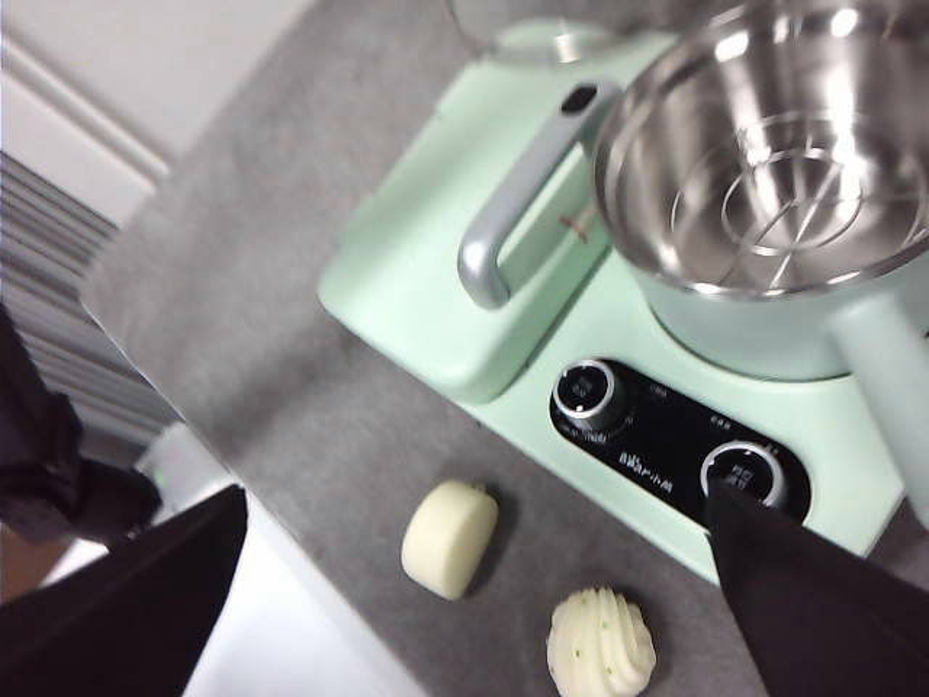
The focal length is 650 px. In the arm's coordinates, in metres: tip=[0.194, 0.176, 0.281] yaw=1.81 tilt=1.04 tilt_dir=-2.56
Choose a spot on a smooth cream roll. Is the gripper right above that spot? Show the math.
Smooth cream roll: pixel (449, 539)
Spot straight below the gripper: (743, 671)
Offset right in the image ≈ -0.135 m
Offset up in the image ≈ 0.068 m
Image right, in the arm's axes = (cos(yaw), sin(yaw)) = (cos(1.81), sin(1.81)) = (-0.237, 0.972)
Image up, in the arm's axes = (-sin(yaw), cos(yaw)) = (-0.972, -0.237)
Move = offset right × image right + offset up × image up = -0.135 × (-0.237, 0.972) + 0.068 × (-0.972, -0.237) = (-0.034, -0.147) m
New position = tip + move = (0.194, 0.176) + (-0.034, -0.147) = (0.160, 0.029) m
Distance to move = √((-0.034)² + (-0.147)²) = 0.151 m
Lined up (within 0.02 m)? 0.151 ≥ 0.02, so no
